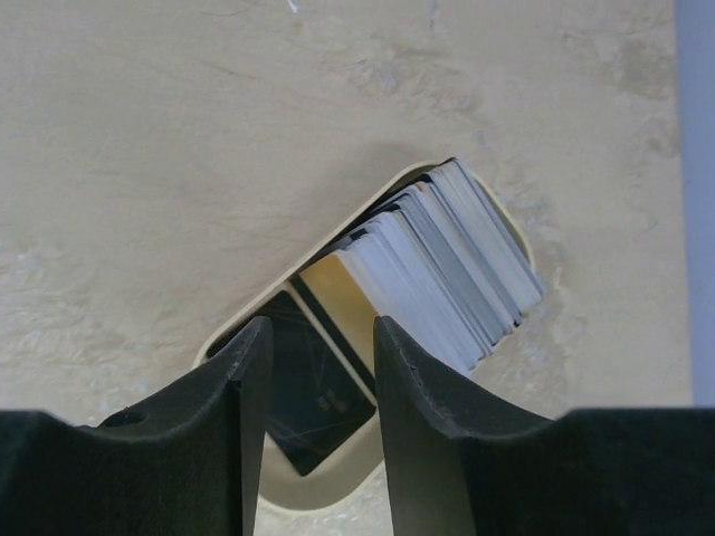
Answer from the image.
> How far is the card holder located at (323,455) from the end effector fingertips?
13.4 cm.
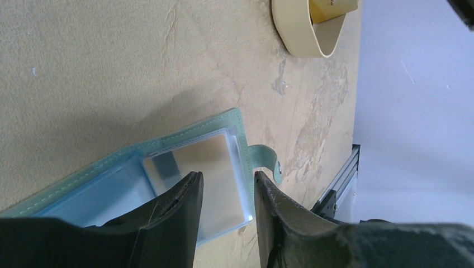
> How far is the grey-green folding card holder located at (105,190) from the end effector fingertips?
7.3 cm.
